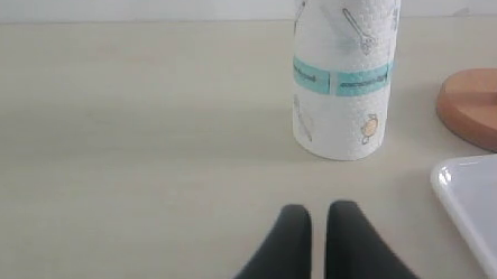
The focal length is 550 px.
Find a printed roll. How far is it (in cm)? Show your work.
Location: (349, 22)
Edges: (296, 9), (398, 21)
Size in the image = sqrt((398 - 296)^2 + (21 - 9)^2) = 103 px
Physical size: about 7.6 cm
Distance from the camera = focal length * physical size / size in the image = 550 * 7.6 / 103 = 40.6 cm
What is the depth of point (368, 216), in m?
0.391
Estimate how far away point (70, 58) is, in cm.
56.5
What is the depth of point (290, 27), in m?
0.668
